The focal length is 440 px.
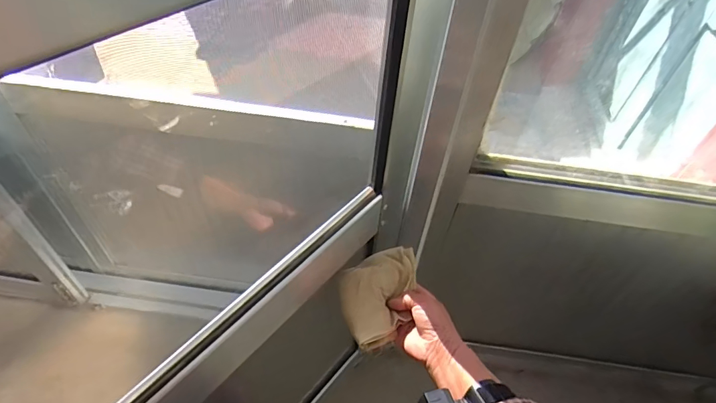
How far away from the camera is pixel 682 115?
1.469 metres

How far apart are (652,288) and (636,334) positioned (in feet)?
0.564

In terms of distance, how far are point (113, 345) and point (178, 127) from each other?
1.910 ft

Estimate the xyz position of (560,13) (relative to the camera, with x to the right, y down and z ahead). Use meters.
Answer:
(1.023, -0.953, 2.204)

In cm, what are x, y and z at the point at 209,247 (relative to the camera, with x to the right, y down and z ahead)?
(-33.5, 10.3, 99.5)

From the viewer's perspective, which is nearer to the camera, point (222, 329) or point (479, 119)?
point (222, 329)

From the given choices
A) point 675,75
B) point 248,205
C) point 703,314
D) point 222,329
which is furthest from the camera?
point 675,75

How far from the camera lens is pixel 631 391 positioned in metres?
1.071

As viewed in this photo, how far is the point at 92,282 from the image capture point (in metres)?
1.108

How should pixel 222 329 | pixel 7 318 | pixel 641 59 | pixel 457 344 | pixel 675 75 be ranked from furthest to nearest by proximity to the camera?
pixel 641 59 → pixel 675 75 → pixel 7 318 → pixel 457 344 → pixel 222 329

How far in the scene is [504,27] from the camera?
1.516 ft

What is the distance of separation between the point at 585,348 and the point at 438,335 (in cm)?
69.6

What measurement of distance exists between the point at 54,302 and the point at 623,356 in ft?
4.577

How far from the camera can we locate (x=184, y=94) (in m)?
0.711

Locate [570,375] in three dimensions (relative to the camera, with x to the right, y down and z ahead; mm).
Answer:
(551, 449, 1133)

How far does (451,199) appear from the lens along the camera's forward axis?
66.0 cm

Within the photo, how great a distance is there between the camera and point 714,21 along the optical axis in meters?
1.364

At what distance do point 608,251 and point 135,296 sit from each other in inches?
42.77

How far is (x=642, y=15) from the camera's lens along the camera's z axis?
172.8 centimetres

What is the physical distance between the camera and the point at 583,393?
1153 millimetres

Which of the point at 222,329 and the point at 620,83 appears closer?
the point at 222,329

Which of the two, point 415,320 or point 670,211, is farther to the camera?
point 670,211

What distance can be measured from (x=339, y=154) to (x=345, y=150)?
0.020 meters
